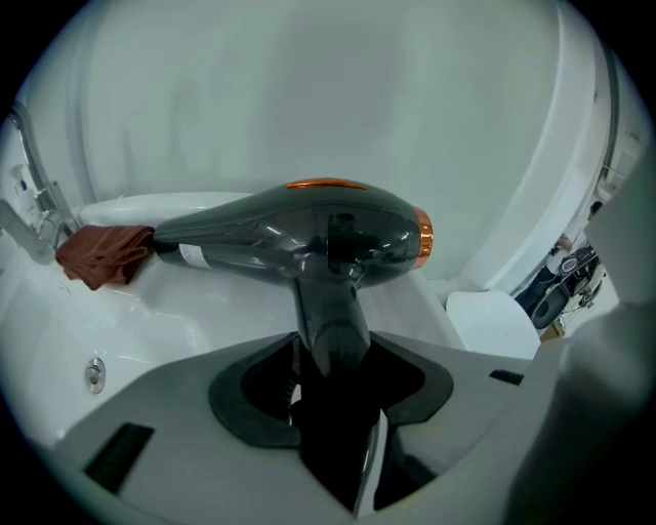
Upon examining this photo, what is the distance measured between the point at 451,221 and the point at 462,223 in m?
0.08

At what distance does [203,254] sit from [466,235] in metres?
0.83

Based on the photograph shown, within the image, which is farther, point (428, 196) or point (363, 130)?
point (428, 196)

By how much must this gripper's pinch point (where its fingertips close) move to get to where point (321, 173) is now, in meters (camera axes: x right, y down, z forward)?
(-0.023, -0.231, 0.184)

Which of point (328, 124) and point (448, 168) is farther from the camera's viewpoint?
point (448, 168)

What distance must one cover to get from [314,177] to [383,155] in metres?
0.16

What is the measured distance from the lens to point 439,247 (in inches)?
21.48

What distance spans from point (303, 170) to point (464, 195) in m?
0.51

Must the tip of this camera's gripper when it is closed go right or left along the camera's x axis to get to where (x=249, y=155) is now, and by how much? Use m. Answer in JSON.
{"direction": "left", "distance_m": 0.155}

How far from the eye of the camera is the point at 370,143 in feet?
0.87

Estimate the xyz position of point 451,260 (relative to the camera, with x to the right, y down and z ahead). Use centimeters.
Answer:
(59.9, 0.4, 64.1)

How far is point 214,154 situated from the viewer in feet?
0.72

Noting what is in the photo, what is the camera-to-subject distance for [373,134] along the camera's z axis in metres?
0.26

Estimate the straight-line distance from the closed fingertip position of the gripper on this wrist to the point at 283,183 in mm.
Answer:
295

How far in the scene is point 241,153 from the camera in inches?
9.15

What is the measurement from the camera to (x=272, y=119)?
0.678 ft

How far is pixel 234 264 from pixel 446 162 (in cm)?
50.6

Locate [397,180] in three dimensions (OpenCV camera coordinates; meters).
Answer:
(0.165, -0.191, 0.333)

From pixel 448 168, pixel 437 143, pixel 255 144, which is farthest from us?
pixel 448 168

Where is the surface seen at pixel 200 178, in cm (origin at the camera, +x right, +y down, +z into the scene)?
(-25.8, -16.4, 23.9)

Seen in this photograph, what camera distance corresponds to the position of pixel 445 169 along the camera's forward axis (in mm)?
324

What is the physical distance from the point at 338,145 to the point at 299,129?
0.08m

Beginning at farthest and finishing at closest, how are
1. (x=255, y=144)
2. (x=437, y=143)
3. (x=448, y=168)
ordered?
(x=448, y=168) → (x=437, y=143) → (x=255, y=144)

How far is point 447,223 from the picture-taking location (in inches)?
18.17

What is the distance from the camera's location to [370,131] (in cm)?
24.9

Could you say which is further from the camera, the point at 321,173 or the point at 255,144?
the point at 321,173
